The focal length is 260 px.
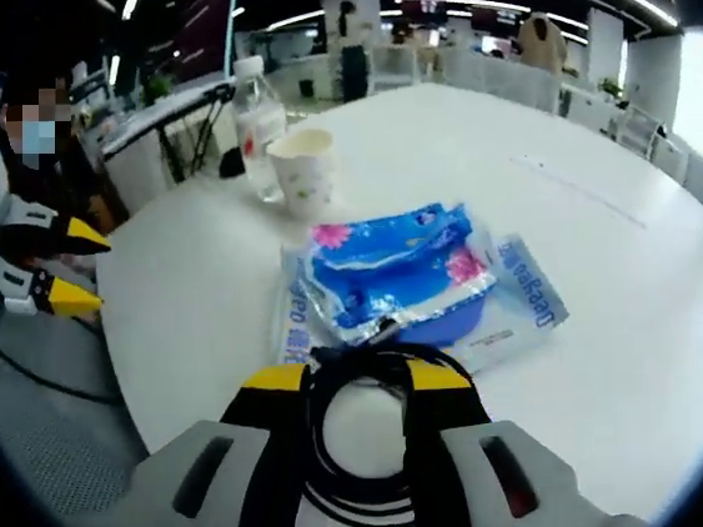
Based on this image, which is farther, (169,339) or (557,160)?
(557,160)

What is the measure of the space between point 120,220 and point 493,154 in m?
1.864

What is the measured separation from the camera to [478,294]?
17.8cm

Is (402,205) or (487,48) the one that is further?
(487,48)

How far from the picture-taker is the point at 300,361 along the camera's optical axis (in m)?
0.160

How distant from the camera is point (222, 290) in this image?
0.726 ft

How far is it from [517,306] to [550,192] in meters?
0.234

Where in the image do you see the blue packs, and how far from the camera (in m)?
(397, 279), 0.185 m

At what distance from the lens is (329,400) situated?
139 mm

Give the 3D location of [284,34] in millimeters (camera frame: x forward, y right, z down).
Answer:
(3169, -1146, -3919)

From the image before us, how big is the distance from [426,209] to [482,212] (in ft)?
0.256

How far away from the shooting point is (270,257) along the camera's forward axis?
0.245 metres

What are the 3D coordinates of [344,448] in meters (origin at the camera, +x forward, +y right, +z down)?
(0.129, -0.004, 0.110)

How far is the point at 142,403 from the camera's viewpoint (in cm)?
14.2

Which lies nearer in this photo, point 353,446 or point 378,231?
point 353,446

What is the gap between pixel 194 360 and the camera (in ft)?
0.569

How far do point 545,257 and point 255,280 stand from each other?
0.912 feet

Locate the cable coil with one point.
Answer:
[360, 453]

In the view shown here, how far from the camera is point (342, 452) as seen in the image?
0.418ft
